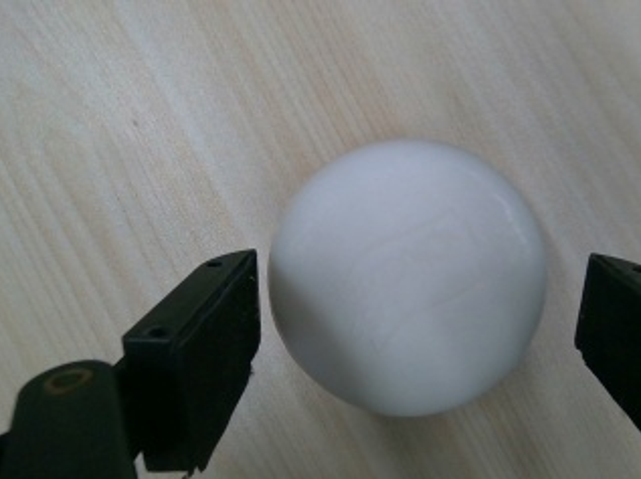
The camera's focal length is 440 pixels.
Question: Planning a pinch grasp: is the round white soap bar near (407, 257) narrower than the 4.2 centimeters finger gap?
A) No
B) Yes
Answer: A

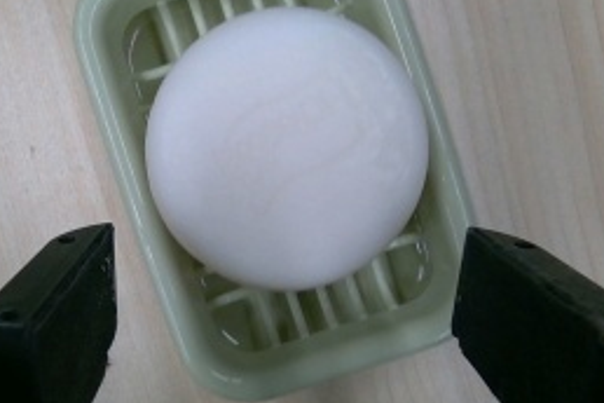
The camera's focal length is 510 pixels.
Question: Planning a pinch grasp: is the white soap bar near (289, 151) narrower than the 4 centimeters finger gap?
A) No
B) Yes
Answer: A

